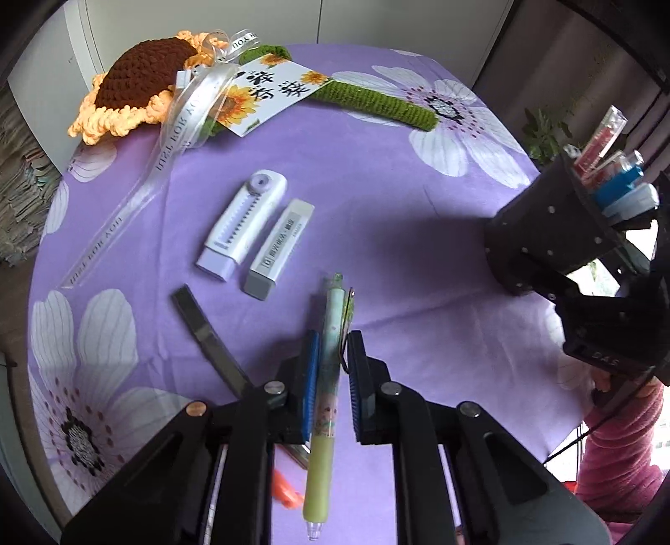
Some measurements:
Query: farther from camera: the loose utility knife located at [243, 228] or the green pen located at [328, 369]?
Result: The loose utility knife.
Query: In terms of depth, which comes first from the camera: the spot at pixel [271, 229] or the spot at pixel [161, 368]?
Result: The spot at pixel [161, 368].
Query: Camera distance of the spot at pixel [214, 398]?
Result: ~114 mm.
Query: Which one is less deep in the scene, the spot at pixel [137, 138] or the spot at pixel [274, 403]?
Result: The spot at pixel [274, 403].
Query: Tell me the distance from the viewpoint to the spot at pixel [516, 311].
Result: ~156 mm.
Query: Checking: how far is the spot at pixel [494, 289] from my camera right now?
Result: ~161 mm.
